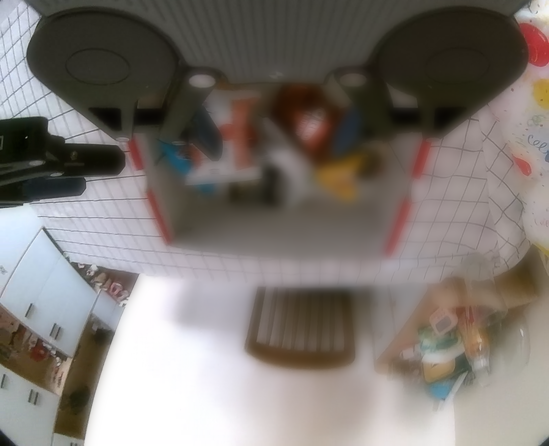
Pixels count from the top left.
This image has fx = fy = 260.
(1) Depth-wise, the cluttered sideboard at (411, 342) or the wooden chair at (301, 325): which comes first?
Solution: cluttered sideboard
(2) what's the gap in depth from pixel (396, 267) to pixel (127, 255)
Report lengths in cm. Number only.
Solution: 8.2
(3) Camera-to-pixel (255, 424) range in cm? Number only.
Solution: 72.4
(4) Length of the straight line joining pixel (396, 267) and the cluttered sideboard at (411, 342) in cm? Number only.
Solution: 42.7
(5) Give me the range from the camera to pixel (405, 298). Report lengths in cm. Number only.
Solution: 60.5
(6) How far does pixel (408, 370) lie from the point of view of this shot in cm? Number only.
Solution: 72.6
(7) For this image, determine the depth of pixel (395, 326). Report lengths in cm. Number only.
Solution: 66.3
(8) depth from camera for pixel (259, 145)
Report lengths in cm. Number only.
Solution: 24.6
